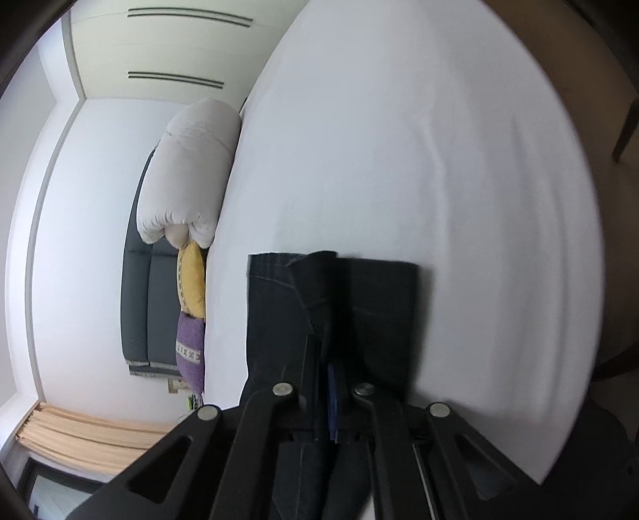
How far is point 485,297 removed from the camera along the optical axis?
0.236ft

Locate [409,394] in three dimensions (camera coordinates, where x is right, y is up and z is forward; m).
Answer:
(0.040, -0.054, 0.095)

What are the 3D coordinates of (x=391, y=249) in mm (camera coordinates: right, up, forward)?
(34, 12, 115)

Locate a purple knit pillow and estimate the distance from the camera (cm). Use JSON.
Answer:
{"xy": [191, 348], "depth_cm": 116.1}

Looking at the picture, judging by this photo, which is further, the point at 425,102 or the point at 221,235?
the point at 221,235

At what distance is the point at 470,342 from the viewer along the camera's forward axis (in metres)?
0.074

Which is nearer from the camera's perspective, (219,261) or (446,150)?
(446,150)

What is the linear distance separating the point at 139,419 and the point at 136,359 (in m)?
0.697

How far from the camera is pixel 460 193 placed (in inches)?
3.31

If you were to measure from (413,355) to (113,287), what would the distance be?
2402 millimetres

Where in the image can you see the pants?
[332,296]

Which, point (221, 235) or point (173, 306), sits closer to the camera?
point (221, 235)

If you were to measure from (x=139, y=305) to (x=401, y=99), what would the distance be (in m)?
2.241

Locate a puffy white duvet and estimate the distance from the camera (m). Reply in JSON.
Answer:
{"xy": [188, 172], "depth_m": 0.797}

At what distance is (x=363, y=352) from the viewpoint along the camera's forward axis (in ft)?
0.375

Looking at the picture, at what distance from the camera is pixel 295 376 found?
9.1 cm

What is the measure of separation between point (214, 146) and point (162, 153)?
0.811 ft

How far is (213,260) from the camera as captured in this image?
3.135 ft

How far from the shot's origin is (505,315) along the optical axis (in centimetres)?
6.4

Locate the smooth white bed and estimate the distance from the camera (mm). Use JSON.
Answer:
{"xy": [399, 160], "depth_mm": 114}

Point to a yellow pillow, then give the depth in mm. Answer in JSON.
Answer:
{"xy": [193, 280], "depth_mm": 1190}

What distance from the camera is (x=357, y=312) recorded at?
120 millimetres
